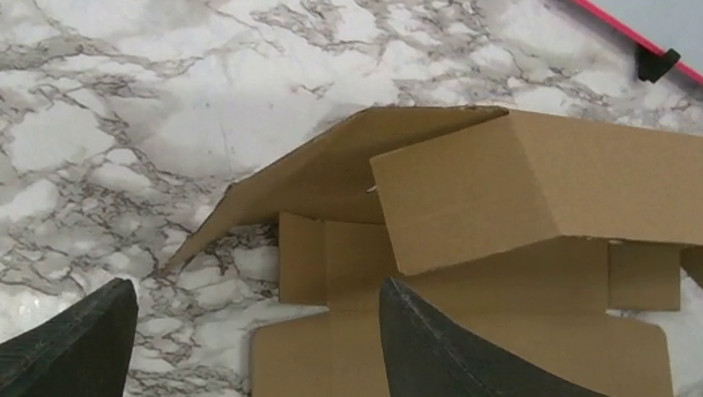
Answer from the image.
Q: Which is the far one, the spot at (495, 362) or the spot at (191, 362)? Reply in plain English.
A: Probably the spot at (191, 362).
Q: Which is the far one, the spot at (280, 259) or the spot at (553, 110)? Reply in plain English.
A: Probably the spot at (553, 110).
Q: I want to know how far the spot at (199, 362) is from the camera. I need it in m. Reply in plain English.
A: It's roughly 0.339 meters from the lens.
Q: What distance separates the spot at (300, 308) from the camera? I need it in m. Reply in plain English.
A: 0.377 meters, roughly.
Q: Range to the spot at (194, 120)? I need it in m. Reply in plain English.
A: Depth: 0.369 meters.
